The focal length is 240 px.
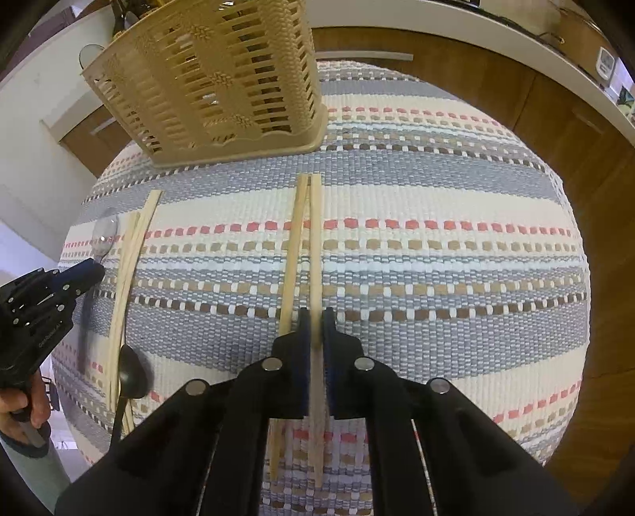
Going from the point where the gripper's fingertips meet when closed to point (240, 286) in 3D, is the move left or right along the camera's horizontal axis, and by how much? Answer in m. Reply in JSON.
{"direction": "left", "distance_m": 0.049}

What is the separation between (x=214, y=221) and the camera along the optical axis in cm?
16.8

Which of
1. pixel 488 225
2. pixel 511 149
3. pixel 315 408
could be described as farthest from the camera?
pixel 511 149

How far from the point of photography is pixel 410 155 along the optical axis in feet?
0.55

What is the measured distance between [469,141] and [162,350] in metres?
0.30

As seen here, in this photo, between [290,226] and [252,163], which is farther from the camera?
[252,163]

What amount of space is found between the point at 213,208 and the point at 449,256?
169 mm

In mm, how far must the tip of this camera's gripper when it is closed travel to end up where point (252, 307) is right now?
41

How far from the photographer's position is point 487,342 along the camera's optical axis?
0.11m

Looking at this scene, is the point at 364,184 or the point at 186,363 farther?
the point at 364,184

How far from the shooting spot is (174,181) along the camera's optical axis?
0.20 m

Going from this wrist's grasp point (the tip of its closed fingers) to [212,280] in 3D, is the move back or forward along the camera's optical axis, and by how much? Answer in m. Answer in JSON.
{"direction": "forward", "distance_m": 0.021}

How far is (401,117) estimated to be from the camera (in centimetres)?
18.5

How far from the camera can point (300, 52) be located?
109mm

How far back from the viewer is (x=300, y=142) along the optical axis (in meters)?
0.17

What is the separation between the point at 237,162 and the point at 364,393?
0.629 ft

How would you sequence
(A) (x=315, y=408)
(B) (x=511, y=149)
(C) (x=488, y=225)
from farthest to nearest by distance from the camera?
(B) (x=511, y=149) > (C) (x=488, y=225) > (A) (x=315, y=408)

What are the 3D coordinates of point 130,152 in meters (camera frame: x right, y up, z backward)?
(-0.261, 0.148, -0.244)

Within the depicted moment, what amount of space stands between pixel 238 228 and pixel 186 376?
108 millimetres

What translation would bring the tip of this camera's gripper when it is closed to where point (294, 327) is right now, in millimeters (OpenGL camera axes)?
(-14, -2, -2)

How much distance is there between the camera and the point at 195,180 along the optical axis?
190mm

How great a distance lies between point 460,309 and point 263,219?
13.8 centimetres

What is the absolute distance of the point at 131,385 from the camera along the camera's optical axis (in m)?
0.11

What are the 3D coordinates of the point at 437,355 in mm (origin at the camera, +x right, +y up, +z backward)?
(66, -53, -115)

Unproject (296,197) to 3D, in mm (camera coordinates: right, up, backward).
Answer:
(-14, 42, -164)

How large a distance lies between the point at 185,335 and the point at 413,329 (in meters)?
0.14

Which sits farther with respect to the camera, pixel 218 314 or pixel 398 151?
pixel 398 151
